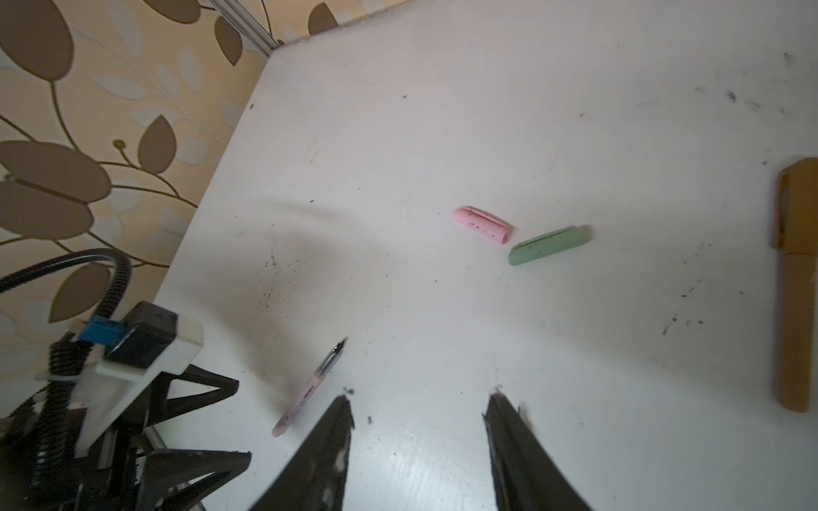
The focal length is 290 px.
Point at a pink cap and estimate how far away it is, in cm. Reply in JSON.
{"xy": [475, 219], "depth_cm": 26.7}
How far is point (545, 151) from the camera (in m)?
0.27
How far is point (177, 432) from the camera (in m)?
0.40
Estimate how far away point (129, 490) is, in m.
0.20
